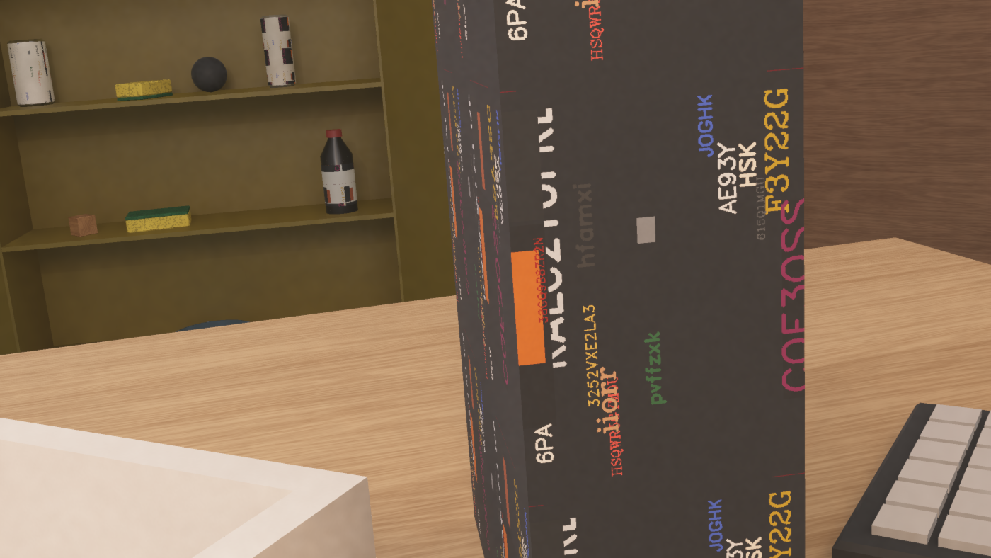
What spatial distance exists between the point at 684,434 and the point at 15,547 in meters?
0.19

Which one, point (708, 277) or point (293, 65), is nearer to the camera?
point (708, 277)

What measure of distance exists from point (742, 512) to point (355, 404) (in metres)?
0.32

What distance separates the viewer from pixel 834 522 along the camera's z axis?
0.36 m

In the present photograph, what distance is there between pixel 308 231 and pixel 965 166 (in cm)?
144.2

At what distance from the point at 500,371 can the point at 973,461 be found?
206mm

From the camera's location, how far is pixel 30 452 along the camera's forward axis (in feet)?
0.92

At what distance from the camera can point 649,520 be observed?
8.56 inches

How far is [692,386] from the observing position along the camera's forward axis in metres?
0.21

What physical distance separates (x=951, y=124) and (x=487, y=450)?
231.8cm

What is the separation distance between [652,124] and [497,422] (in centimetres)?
9.4

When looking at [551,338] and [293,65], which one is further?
[293,65]

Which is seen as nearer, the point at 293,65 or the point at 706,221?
the point at 706,221

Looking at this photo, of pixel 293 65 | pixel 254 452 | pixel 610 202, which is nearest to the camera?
pixel 610 202

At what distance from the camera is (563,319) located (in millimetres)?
205

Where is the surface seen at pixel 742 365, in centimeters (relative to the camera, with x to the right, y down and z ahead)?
(5.0, 1.7, 21.2)

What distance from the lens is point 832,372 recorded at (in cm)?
50.8

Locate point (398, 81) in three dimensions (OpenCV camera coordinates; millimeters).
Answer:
(-174, -353, 1891)

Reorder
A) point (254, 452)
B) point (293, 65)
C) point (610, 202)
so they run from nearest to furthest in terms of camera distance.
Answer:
point (610, 202) → point (254, 452) → point (293, 65)

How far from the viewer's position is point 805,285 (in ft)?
2.18

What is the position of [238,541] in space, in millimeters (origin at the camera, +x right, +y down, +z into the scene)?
(-52, 53, 216)

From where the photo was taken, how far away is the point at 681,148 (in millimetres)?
201

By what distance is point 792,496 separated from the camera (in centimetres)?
22.0
